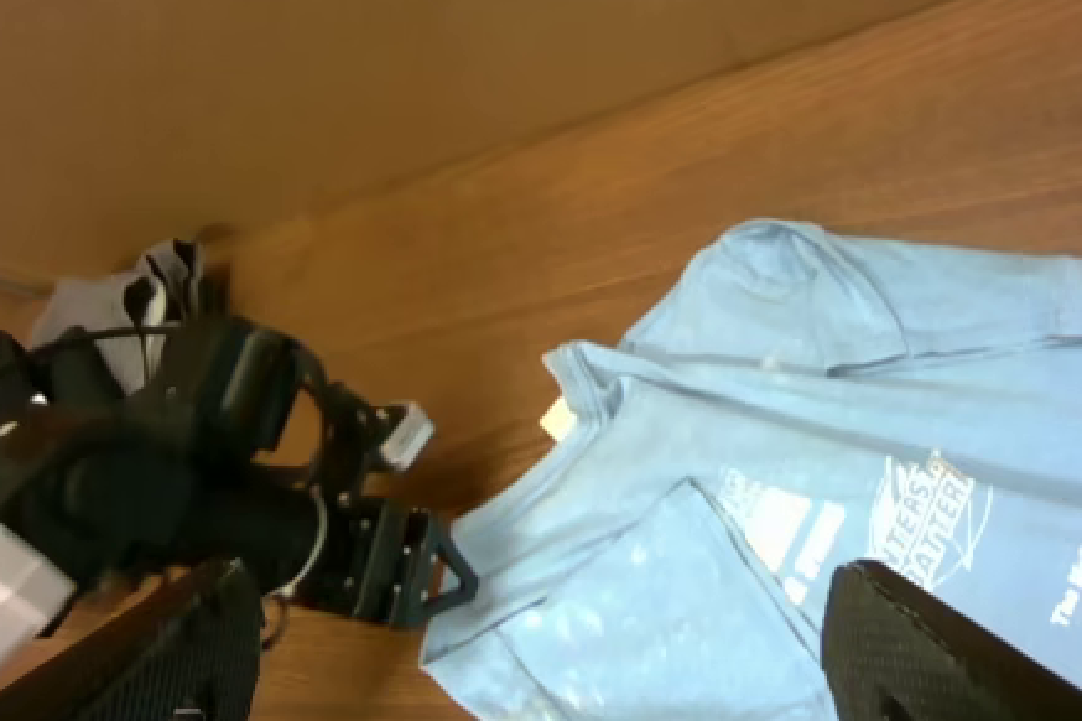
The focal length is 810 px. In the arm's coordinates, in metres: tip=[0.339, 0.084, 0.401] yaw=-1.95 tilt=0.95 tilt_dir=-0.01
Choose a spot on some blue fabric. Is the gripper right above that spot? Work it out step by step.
Blue fabric: pixel (885, 400)
Spot straight below the gripper: (888, 662)
Error right in the picture ≈ 0.021 m
Error up in the picture ≈ 0.144 m
Picture right, in the arm's axes = (cos(yaw), sin(yaw)) = (cos(-1.95), sin(-1.95)) = (-0.370, -0.929)
Picture up, in the arm's axes = (-sin(yaw), cos(yaw)) = (0.929, -0.370)
Move = error right × picture right + error up × picture up = 0.021 × (-0.370, -0.929) + 0.144 × (0.929, -0.370) = (0.126, -0.073) m
Target = tip + move = (0.339, 0.084) + (0.126, -0.073) = (0.465, 0.011) m
Length of the move = √(0.126² + (-0.073)²) = 0.146 m
Lined up (within 0.02 m)? 0.146 ≥ 0.02, so no
